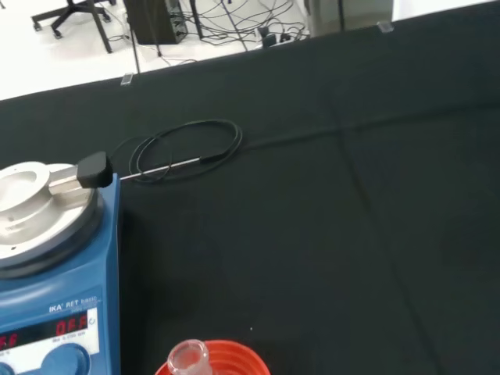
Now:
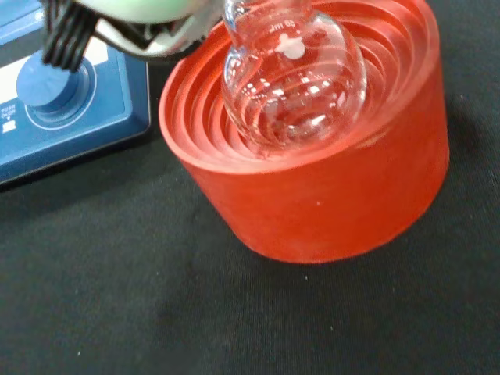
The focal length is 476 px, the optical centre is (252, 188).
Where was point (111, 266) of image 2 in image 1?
out of view
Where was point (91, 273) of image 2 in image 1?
out of view
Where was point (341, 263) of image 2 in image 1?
out of view
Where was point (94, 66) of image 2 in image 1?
[90, 354]
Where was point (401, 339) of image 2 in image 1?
out of view
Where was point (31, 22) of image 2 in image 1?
[44, 313]
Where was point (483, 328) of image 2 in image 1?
out of view
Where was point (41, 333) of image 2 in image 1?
out of view
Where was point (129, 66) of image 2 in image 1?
[112, 355]
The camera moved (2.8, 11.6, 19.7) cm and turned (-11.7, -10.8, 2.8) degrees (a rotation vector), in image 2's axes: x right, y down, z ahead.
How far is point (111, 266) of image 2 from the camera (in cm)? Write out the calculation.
Same point in image 1: out of view, so can't triangulate
Estimated depth ≈ 19.8 cm
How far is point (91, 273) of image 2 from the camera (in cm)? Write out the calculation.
Same point in image 1: out of view, so can't triangulate
Estimated depth ≈ 20.0 cm
